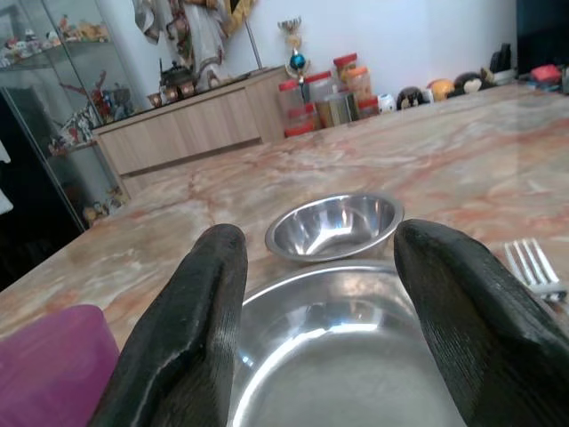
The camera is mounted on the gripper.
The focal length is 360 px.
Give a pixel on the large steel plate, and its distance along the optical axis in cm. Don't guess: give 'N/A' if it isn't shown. (356, 346), 23.7 centimetres
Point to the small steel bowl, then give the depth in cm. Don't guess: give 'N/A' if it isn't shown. (335, 224), 36.1 centimetres
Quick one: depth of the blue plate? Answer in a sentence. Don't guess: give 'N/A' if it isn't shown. N/A
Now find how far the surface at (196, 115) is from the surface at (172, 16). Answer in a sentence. The surface at (172, 16) and the surface at (196, 115) sit about 45.7 centimetres from each other.
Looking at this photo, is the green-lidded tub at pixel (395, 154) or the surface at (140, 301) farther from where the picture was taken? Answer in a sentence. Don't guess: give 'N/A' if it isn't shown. N/A
